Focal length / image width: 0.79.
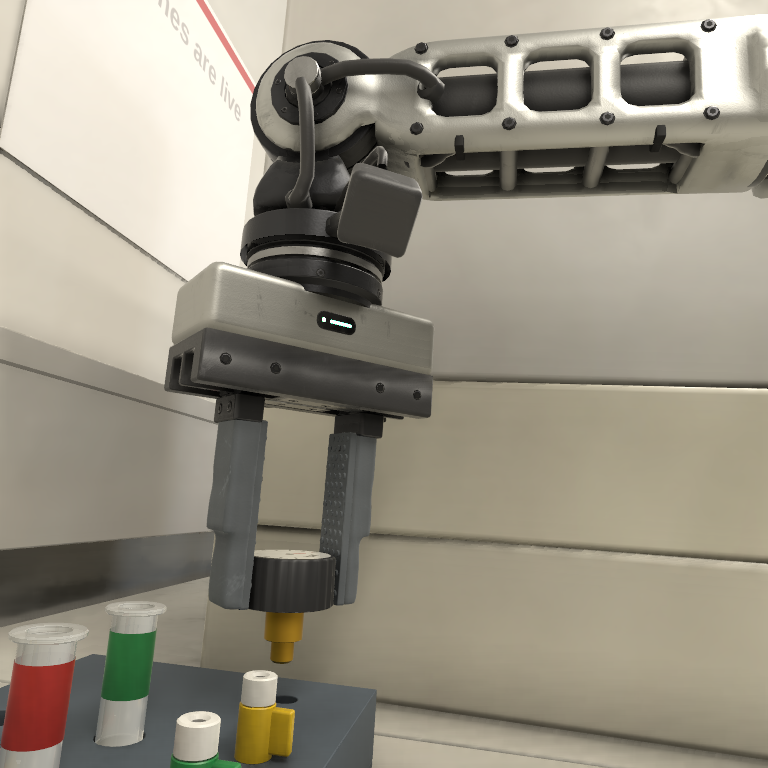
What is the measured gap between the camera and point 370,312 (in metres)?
0.27

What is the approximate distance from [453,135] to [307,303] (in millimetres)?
93

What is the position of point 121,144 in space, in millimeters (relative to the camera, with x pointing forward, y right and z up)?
(721, -307, 280)

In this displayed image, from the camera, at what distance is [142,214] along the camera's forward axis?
2.514 feet

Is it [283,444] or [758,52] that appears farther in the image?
[283,444]

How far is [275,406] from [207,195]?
0.74 m

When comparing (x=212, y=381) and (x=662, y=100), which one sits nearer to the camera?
(x=212, y=381)

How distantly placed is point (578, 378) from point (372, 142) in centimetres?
19.5

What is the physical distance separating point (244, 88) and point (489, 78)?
2.972ft

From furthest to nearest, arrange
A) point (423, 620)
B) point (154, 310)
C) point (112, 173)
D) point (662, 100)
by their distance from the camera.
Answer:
point (154, 310) → point (112, 173) → point (423, 620) → point (662, 100)

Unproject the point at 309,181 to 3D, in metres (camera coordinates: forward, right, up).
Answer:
(0.254, -0.031, 0.084)

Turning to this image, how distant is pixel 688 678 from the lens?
0.34 metres

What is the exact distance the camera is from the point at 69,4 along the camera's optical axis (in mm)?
631

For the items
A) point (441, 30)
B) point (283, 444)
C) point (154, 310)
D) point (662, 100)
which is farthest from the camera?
point (154, 310)

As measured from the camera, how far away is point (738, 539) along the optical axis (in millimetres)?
346

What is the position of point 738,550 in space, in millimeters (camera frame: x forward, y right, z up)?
(345, 199, -93)

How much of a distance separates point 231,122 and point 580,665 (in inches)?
37.31

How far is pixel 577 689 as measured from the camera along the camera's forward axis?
34.7 cm

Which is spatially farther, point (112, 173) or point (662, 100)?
point (112, 173)

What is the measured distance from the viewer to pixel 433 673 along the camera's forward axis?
367 mm

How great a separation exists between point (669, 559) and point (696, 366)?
4.54 inches

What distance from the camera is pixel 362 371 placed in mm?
268

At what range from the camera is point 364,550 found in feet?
1.28
